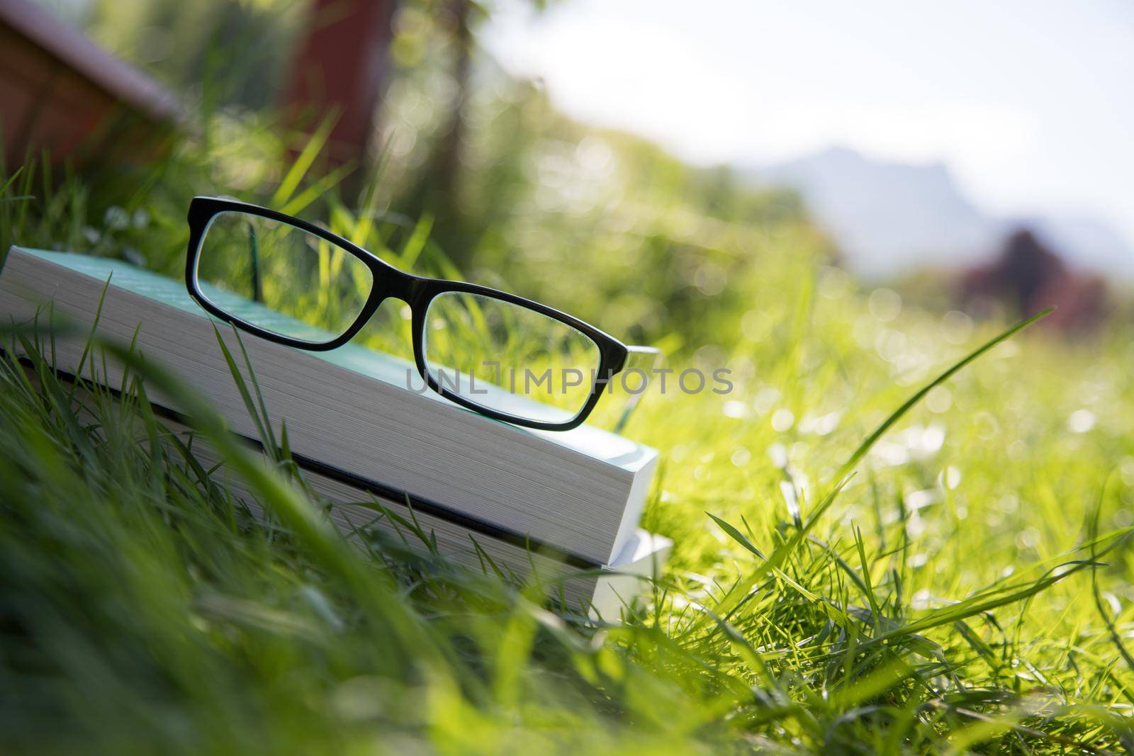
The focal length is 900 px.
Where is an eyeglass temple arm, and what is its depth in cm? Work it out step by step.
Location: (643, 365)
Opposite edges: (621, 432), (646, 347)
Apparent size = √((646 − 621)² + (432 − 347)²) = 89 px
True size ≈ 3.1 cm
Distance = focal length × true size ÷ apparent size = 900 × 3.1 ÷ 89 = 31.3 cm
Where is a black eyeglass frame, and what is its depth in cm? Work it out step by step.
Location: (417, 305)
Opposite edges: (192, 237), (610, 376)
Apparent size = √((610 − 192)² + (376 − 237)²) = 441 px
True size ≈ 11.4 cm
Distance = focal length × true size ÷ apparent size = 900 × 11.4 ÷ 441 = 23.3 cm
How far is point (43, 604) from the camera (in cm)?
15.2
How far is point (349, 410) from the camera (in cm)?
21.3
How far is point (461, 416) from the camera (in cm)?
20.8
